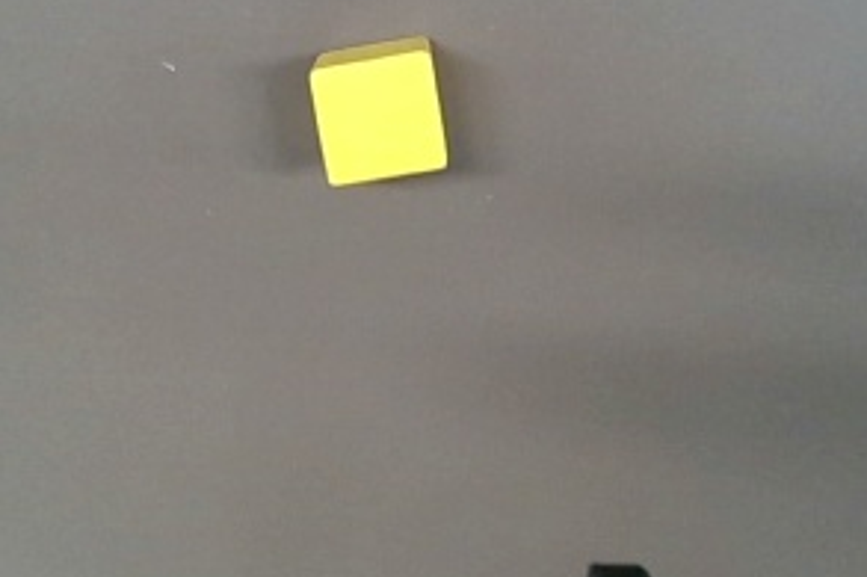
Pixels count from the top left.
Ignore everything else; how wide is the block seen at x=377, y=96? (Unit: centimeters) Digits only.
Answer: 4.8
